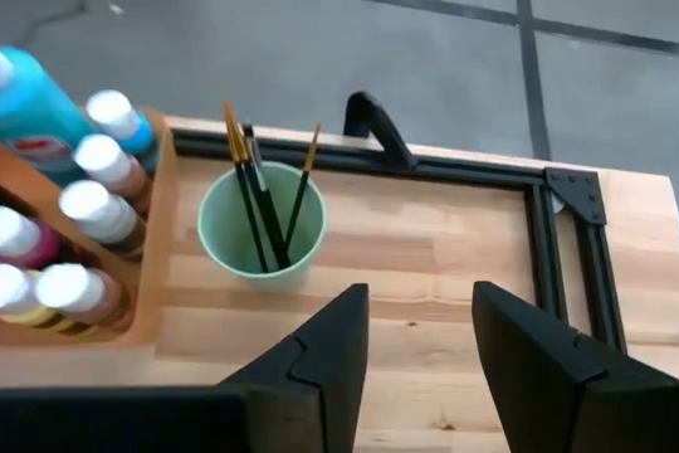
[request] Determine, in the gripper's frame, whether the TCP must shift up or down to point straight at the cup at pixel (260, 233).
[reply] Down
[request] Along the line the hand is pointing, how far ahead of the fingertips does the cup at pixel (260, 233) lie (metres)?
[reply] 0.201 metres
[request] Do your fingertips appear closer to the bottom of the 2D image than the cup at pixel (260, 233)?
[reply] Yes
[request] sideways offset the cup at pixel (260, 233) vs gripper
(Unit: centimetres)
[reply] Left: 11.2 centimetres
